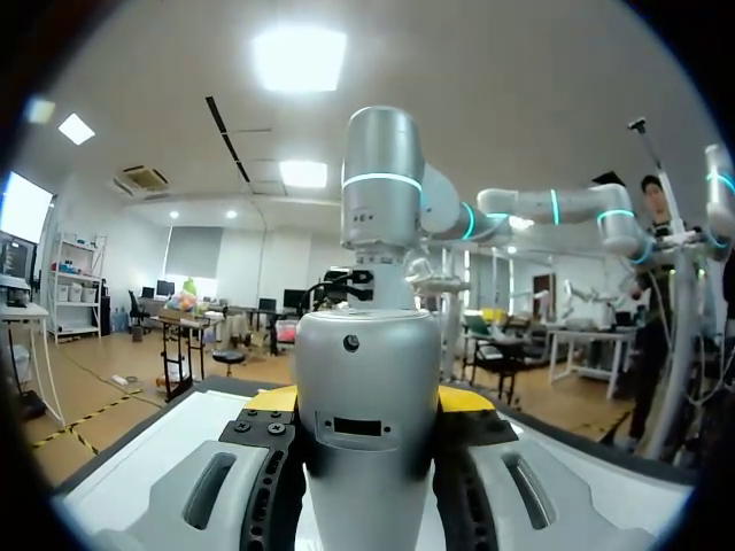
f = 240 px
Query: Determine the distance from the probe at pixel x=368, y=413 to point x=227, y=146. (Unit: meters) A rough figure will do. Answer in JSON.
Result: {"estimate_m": 3.0}
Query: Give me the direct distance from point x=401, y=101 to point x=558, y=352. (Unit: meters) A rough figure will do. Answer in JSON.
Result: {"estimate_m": 4.6}
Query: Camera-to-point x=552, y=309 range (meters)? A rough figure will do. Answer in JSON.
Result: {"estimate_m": 4.3}
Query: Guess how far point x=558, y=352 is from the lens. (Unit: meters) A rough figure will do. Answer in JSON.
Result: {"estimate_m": 3.4}
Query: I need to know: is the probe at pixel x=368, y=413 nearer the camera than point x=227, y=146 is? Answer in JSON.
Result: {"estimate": true}
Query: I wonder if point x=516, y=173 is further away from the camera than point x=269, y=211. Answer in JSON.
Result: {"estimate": false}
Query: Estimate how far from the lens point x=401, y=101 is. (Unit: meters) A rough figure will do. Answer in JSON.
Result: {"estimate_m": 1.6}
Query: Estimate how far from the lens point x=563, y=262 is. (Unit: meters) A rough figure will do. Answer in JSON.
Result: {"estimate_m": 4.1}
